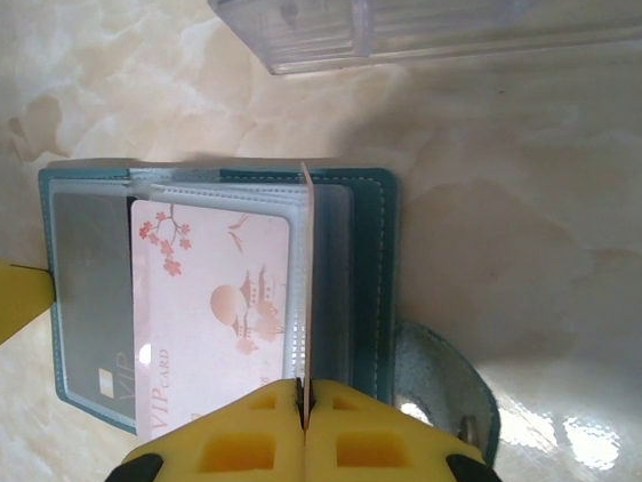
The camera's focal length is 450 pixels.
Is the thin card at column 309, row 278 more distant from the camera than 20 centimetres? True or false?

false

Is the point at column 177, row 207 more distant from the camera than 20 centimetres? True or false?

false

Is the point at column 419, row 237 more distant from the camera than 30 centimetres? True or false?

false

Is the point at column 432, row 346 more distant from the camera than 9 centimetres? True or false?

true

Is the point at column 72, row 93 more distant from the camera than 7.1 centimetres? True or false?

true

